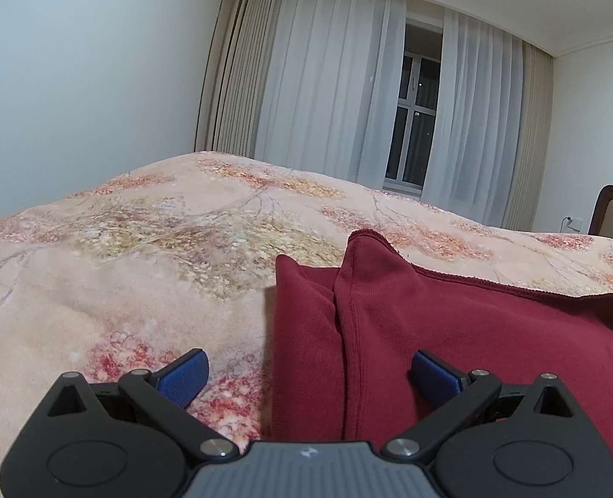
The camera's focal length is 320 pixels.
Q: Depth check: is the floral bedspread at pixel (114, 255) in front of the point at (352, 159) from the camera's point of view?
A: yes
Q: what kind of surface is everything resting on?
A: a floral-patterned bedspread
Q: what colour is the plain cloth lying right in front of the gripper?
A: it's a dark red, sort of maroon.
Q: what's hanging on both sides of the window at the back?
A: curtains
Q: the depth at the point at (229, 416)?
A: The depth is 0.099 metres.
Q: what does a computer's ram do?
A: it holds the data and programs the computer is using right now so it can get to them quickly.
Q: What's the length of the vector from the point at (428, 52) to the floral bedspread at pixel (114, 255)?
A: Close to 3.464 metres.
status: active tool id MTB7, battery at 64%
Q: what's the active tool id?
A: the active tool id is MTB7.
